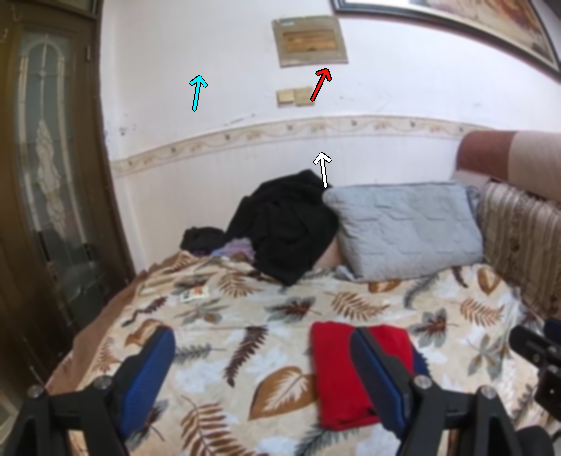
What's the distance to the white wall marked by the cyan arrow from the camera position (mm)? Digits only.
1117
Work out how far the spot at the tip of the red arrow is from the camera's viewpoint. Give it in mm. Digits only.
1060
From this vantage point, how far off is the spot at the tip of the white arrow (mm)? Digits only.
1166
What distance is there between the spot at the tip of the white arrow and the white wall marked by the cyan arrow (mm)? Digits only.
741
